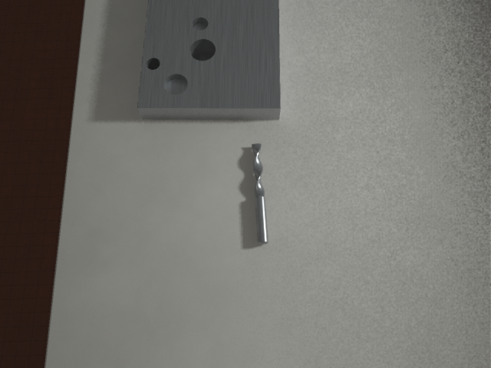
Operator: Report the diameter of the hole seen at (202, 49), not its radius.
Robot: ~2.7 cm.
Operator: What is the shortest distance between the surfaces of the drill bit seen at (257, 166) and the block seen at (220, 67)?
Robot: ~3.1 cm.
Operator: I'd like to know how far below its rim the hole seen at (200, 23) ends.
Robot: ~0.9 cm.
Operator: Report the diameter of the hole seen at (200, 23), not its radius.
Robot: ~1.7 cm.
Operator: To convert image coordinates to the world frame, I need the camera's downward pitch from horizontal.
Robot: ~71°.
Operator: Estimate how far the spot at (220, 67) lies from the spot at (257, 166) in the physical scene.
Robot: ~11.2 cm.
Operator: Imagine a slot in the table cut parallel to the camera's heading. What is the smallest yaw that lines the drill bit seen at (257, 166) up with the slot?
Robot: ~0°.
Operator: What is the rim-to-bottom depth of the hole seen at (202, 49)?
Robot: ~2.3 cm.
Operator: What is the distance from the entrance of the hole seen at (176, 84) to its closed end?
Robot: ~0.8 cm.
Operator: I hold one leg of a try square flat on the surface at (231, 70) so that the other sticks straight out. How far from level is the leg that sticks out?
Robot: ~90°.
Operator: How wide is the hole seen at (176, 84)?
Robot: ~2.4 cm.
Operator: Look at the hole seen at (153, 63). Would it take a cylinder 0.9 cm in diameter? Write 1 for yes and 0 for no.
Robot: 1
